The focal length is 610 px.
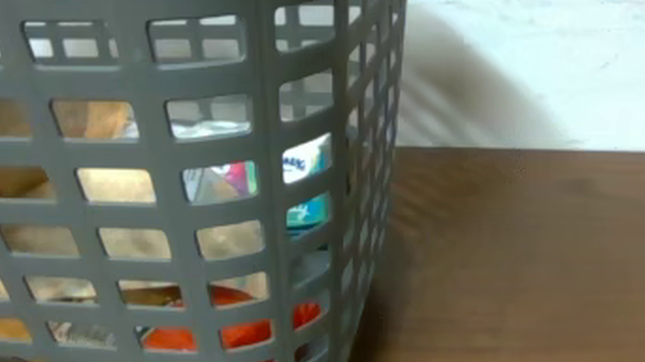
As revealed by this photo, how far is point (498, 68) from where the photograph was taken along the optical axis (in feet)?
1.875

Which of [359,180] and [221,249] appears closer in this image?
[221,249]

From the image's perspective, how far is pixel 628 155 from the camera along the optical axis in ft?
1.862

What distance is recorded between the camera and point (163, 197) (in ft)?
0.648

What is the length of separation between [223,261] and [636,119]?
490 millimetres

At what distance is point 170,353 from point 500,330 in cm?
21.0

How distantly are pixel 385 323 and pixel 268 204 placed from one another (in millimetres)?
203

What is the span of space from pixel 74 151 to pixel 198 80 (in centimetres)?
4.7

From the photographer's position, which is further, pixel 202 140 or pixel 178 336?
pixel 178 336

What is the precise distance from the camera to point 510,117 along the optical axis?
0.591 meters

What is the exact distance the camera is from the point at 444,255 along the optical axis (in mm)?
443

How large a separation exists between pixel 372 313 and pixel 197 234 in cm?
20.0

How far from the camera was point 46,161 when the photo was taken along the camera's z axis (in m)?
0.199

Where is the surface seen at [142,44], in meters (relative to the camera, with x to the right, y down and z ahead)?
(-0.047, -0.036, 0.173)

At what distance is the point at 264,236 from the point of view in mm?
211

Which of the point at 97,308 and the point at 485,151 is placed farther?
the point at 485,151

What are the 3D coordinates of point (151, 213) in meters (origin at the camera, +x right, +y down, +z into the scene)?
(-0.053, 0.011, 0.202)

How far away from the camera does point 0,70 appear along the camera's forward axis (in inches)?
7.24

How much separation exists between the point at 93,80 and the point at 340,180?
89 millimetres

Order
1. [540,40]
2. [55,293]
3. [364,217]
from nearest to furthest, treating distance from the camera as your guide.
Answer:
[55,293], [364,217], [540,40]

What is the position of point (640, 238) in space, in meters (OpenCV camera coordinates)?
(0.242, 0.043, 0.438)

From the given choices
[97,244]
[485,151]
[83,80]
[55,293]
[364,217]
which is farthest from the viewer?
[485,151]

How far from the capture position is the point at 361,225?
0.964 feet
